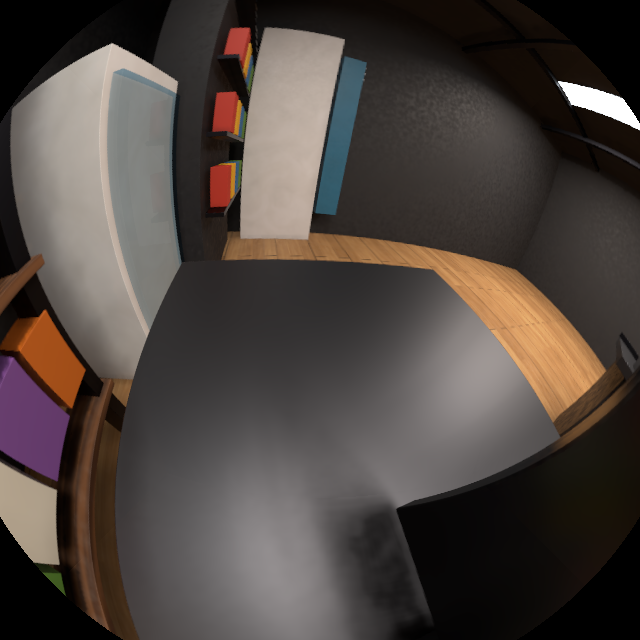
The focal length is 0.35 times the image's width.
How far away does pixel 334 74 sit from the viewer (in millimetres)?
1283

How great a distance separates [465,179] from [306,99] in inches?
103.40

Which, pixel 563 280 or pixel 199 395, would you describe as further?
pixel 563 280

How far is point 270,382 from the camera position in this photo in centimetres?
23.0

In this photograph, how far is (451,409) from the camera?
232 mm

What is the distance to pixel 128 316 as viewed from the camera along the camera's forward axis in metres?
0.678

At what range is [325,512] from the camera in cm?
13.9

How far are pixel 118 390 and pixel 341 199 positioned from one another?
2.893 meters

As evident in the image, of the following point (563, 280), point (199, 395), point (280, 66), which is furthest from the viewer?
point (563, 280)

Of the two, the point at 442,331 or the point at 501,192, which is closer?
the point at 442,331

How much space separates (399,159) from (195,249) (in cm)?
262.8

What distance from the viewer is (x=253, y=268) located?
1.297 feet

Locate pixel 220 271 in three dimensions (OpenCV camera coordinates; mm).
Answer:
(-179, -87, 373)

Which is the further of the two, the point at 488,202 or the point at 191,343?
the point at 488,202

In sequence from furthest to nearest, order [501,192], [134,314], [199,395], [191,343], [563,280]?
[563,280] > [501,192] > [134,314] > [191,343] > [199,395]

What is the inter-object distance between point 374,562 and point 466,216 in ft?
14.024

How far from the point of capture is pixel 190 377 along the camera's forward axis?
213 mm

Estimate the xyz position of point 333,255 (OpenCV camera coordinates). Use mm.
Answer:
(145, -692, 2359)

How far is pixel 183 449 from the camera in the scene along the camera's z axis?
15.5 cm

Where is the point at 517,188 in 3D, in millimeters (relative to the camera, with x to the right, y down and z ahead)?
(3857, -2568, 2671)

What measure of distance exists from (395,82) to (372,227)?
2.089m

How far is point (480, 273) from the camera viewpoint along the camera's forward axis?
3.060 m

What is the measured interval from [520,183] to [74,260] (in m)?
5.817
